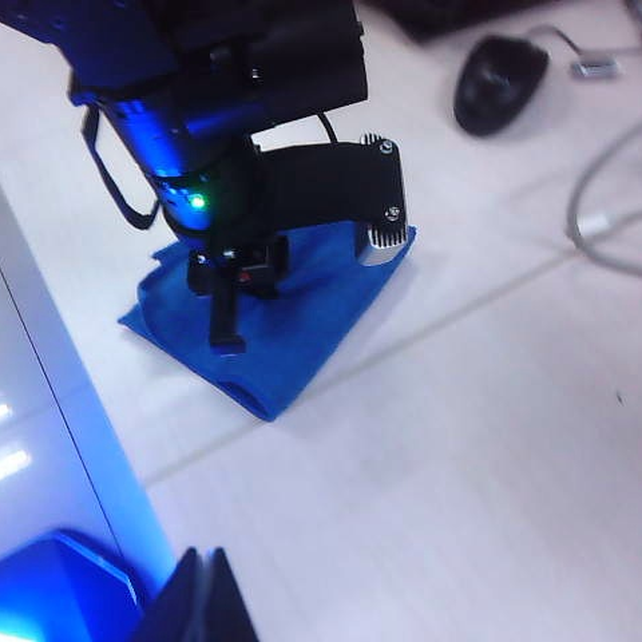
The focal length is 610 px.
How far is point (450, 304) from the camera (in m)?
0.425
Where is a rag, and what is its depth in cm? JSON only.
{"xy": [293, 335], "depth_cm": 40.3}
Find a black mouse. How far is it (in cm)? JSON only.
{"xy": [502, 80], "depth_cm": 47.1}
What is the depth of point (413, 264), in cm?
44.1
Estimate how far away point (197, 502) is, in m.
0.371
